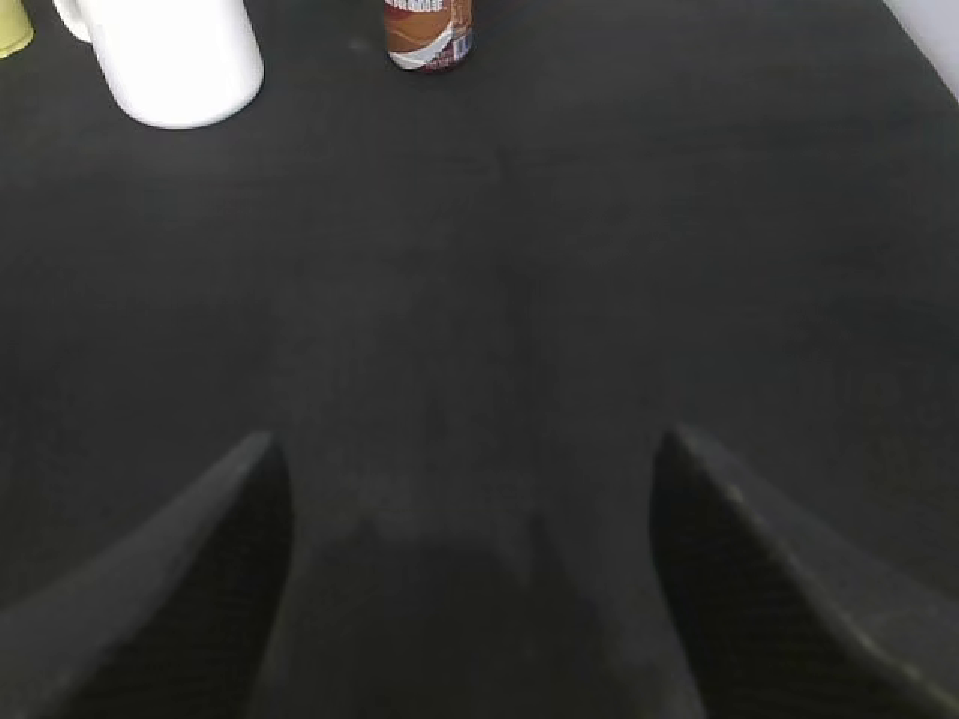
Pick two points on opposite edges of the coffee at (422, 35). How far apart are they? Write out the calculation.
Real size: about 4.8 cm
Opposite edges: (385, 35), (472, 35)
Size in the image = 472 - 385 = 87 px
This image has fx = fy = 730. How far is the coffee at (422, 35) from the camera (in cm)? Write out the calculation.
Depth = focal length * real size / size in the image = 730 * 4.8 / 87 = 40.3 cm
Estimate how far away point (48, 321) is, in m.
0.31
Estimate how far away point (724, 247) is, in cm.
32.9
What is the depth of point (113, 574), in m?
0.08
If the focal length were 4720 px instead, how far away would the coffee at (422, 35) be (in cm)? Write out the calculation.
Depth = focal length * real size / size in the image = 4720 * 4.8 / 87 = 260.4 cm
